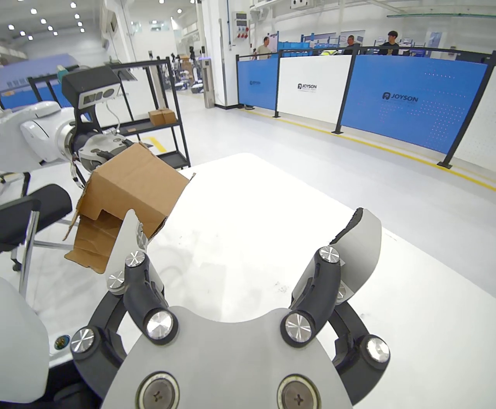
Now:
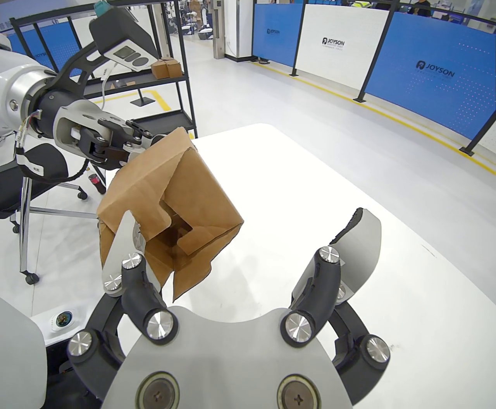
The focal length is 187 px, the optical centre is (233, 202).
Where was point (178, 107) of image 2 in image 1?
[174, 149]
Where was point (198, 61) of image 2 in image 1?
[192, 111]
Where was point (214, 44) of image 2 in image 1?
[205, 96]
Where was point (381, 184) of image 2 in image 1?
[365, 201]
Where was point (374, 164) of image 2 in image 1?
[356, 184]
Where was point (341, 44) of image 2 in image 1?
[314, 87]
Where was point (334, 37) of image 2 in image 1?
[307, 82]
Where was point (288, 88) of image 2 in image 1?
[272, 128]
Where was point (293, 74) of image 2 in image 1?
[276, 116]
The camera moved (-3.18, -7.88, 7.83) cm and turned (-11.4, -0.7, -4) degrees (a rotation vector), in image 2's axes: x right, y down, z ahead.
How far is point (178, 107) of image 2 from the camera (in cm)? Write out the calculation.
In image 1: (174, 149)
Lens distortion: small
With the camera's turn undone = (174, 149) rotated by (11.4, 0.7, 4) degrees = (177, 102)
Disparity in y = 102 - 107 = -5 px, too small to triangulate
Estimated depth ≈ 238.0 cm
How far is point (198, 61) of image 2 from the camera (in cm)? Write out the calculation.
In image 1: (192, 111)
Lens distortion: too large to triangulate
Estimated depth ≈ 391.6 cm
